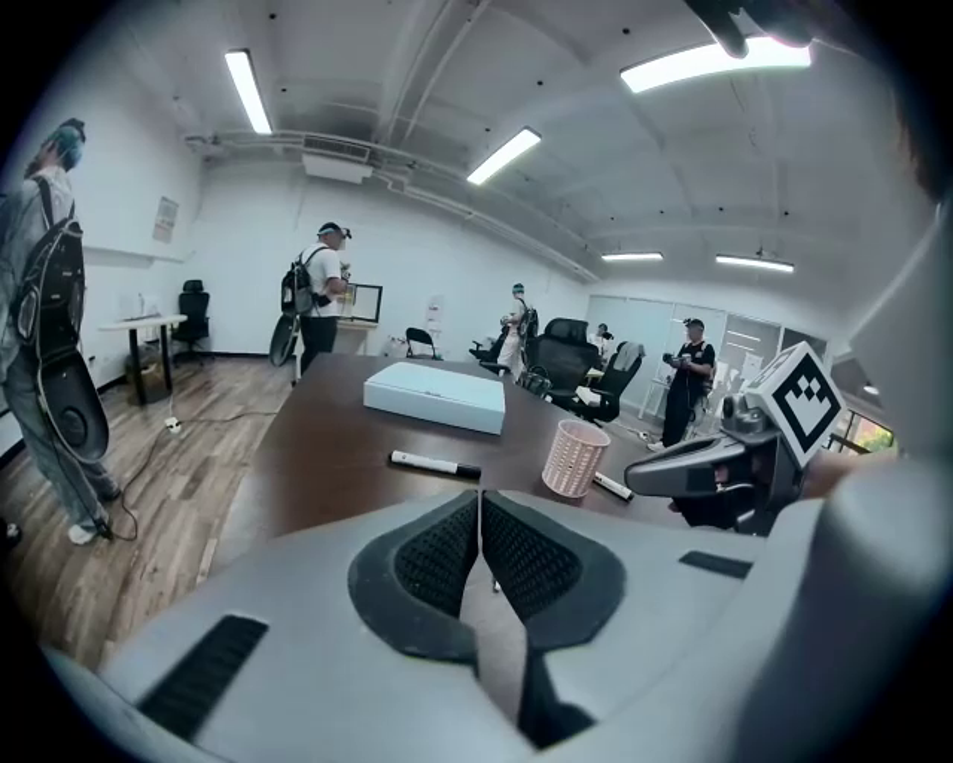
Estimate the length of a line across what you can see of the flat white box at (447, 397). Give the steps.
Physical size ≈ 31.5 cm
Endpoints: (368, 380), (503, 409)
Apparent size = √((503 - 368)² + (409 - 380)²) = 138 px
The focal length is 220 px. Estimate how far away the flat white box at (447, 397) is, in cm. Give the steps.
Distance = focal length · physical size / apparent size = 220 · 31.5 / 138 = 50.2 cm
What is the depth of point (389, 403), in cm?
48.7
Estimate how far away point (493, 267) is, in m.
4.076
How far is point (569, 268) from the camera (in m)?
4.945
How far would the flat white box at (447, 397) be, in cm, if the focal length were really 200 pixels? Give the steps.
Distance = focal length · physical size / apparent size = 200 · 31.5 / 138 = 45.7 cm
